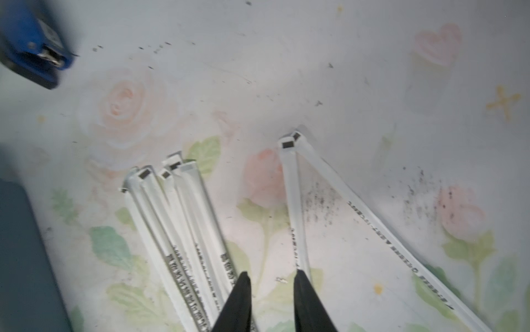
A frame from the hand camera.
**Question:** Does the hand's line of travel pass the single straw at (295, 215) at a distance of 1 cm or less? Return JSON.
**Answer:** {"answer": false}

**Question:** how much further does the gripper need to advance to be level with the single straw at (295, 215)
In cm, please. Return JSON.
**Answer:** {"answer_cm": 6.4}

